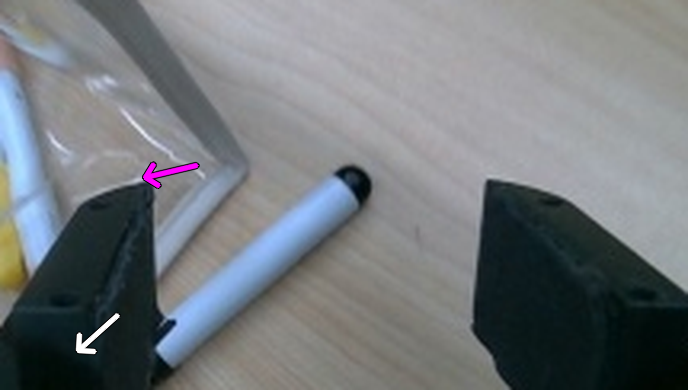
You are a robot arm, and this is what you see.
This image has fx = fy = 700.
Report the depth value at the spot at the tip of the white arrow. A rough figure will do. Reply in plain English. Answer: About 7 centimeters.
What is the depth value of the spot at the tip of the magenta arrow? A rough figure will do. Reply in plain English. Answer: It's 25 centimeters away.
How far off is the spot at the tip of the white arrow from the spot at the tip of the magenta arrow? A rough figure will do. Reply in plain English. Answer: Roughly 19 centimeters in a straight line.
